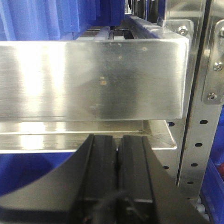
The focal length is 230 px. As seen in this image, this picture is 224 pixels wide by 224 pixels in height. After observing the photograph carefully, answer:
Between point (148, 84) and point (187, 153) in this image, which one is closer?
point (148, 84)

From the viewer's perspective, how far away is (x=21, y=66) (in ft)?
0.636

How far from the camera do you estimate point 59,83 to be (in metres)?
0.197

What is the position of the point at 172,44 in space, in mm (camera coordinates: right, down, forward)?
(51, -56, 189)

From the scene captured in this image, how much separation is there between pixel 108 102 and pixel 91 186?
13.5 cm

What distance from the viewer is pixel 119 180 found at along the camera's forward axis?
0.082 metres

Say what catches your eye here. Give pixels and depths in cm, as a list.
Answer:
- bolted corner bracket (218,61): 30.6 cm
- wide shiny steel shelf lip (76,79): 19.6 cm

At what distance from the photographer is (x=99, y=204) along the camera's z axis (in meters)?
0.068

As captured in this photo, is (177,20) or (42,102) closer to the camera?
(42,102)

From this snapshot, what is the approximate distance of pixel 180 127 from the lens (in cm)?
38.9

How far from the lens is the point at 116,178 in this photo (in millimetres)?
83

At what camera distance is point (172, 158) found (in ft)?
1.430

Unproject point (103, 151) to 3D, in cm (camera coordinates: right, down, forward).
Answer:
(-0.4, 1.6, 9.5)

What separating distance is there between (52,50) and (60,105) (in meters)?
0.049

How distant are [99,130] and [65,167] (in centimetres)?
16.0

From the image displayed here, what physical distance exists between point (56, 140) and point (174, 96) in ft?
0.403

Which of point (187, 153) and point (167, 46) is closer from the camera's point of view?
point (167, 46)

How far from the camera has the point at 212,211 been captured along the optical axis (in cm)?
55.9
